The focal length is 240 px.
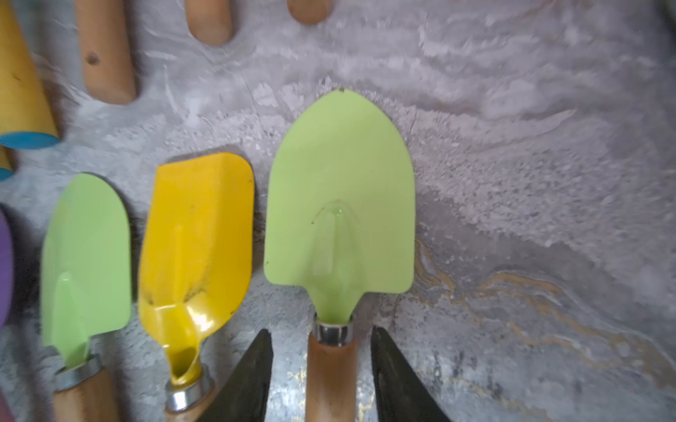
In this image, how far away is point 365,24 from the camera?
127 millimetres

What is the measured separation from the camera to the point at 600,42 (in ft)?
0.35

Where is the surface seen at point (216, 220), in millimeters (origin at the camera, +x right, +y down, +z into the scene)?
(-54, 6, 119)

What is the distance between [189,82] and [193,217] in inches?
3.22

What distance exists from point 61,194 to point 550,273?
0.29 metres

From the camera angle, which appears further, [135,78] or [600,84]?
[135,78]

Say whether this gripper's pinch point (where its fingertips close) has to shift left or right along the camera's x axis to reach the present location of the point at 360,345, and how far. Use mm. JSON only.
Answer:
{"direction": "right", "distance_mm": 18}

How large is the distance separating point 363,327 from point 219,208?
0.306 feet

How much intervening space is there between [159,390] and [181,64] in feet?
0.61

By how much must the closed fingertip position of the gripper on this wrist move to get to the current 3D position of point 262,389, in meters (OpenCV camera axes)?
(-0.022, 0.008, -0.013)

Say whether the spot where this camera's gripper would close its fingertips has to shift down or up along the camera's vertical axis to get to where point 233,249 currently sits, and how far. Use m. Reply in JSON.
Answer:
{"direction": "up", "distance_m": 0.032}

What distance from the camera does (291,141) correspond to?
0.13 meters

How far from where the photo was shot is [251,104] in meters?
0.14

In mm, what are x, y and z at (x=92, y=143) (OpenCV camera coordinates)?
(-155, -40, 157)

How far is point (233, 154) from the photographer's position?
0.13 meters

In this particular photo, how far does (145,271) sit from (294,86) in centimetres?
11.9

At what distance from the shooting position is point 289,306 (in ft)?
0.42

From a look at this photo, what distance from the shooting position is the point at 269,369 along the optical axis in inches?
3.62

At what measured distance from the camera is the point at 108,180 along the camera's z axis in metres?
0.15

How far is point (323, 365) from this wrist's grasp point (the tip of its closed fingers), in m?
0.01

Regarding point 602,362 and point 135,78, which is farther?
point 135,78

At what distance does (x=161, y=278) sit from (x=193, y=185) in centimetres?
4.5

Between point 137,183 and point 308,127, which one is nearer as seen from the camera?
point 308,127

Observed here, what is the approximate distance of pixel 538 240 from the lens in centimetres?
10.8

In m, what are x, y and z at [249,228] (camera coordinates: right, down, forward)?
(-0.040, 0.010, 0.125)
